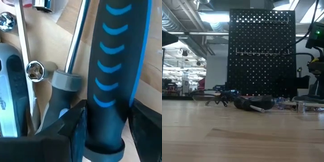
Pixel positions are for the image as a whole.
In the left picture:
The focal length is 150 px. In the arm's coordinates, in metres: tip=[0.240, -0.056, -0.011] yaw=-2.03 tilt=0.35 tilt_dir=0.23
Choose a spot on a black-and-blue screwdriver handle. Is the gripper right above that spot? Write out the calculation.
Black-and-blue screwdriver handle: pixel (119, 58)
Where the gripper would land: (109, 104)
Error right in the image ≈ 0.008 m
Error up in the image ≈ 0.033 m
Image right, in the arm's axes = (cos(yaw), sin(yaw)) = (cos(-2.03), sin(-2.03)) = (-0.443, -0.896)
Image up, in the arm's axes = (-sin(yaw), cos(yaw)) = (0.896, -0.443)
Move = error right * image right + error up * image up = 0.008 * (-0.443, -0.896) + 0.033 * (0.896, -0.443) = (0.026, -0.022) m
Goal = tip + move = (0.240, -0.056) + (0.026, -0.022) = (0.266, -0.078) m
Length of the move = sqrt(0.026^2 + (-0.022)^2) = 0.034 m
Lined up (within 0.02 m)? 0.034 >= 0.02, so no
